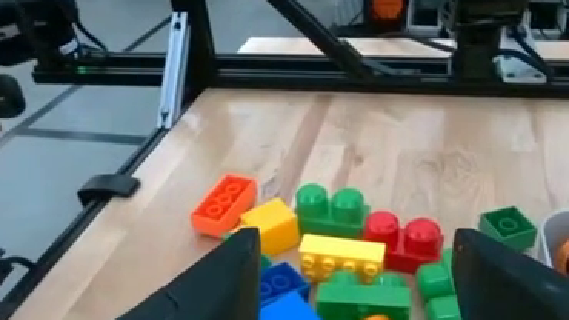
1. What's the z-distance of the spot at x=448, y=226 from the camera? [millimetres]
420 mm
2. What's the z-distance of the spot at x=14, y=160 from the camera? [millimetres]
2284 mm
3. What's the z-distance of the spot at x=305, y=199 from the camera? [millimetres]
421 mm
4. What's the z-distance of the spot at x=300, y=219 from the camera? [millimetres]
423 mm
